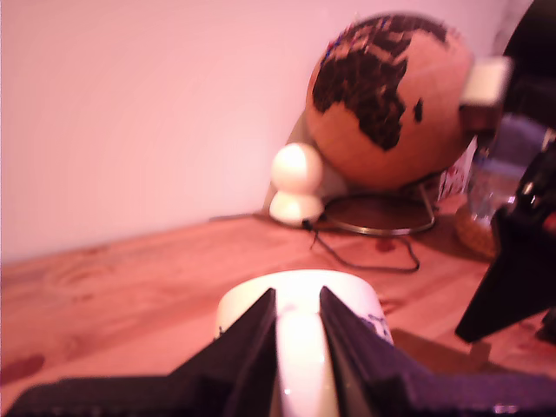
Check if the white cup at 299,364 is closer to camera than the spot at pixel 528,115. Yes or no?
Yes

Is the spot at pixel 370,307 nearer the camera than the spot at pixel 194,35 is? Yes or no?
Yes

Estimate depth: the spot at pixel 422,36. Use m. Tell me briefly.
Depth: 0.47 metres.

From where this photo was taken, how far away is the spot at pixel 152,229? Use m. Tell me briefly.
0.55 metres, roughly.

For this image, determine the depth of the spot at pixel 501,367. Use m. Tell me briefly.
Approximately 0.31 metres.

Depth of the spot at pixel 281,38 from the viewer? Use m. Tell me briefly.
Somewhere near 0.56 metres.

